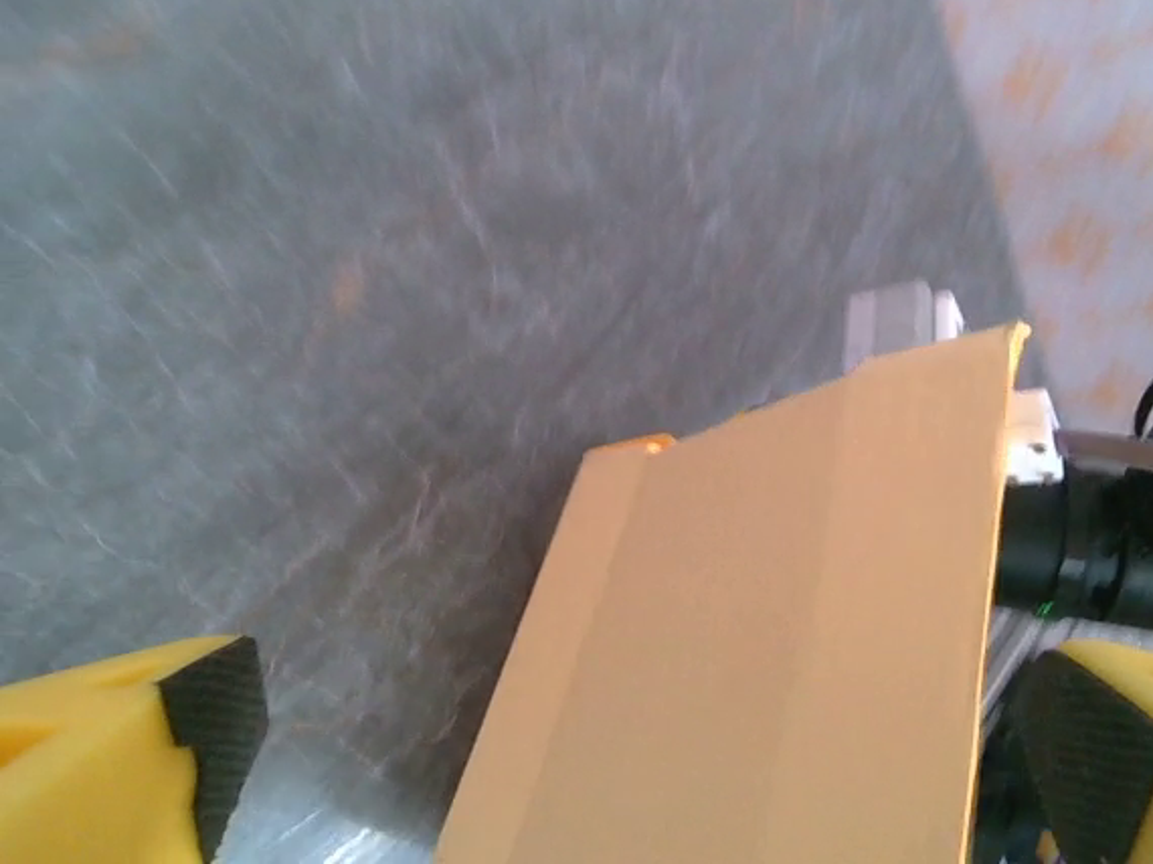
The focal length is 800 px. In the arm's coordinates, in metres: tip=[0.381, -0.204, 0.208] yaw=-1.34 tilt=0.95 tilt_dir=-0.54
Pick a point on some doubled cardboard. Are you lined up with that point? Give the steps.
Doubled cardboard: at (743, 672)
Spot straight below the gripper: (193, 587)
Offset right in the picture ~ 0.077 m
Offset up in the picture ~ -0.016 m
Picture right, in the arm's axes = (cos(yaw), sin(yaw)) = (cos(-1.34), sin(-1.34)) = (0.229, -0.973)
Picture up, in the arm's axes = (-sin(yaw), cos(yaw)) = (0.973, 0.229)
Move = offset right * picture right + offset up * picture up = 0.077 * (0.229, -0.973) + (-0.016) * (0.973, 0.229) = (0.002, -0.079) m
New position = tip + move = (0.381, -0.204) + (0.002, -0.079) = (0.383, -0.283) m
Distance to move = sqrt(0.002**2 + (-0.079)**2) = 0.079 m
Lined up (within 0.02 m)? 0.079 >= 0.02, so no
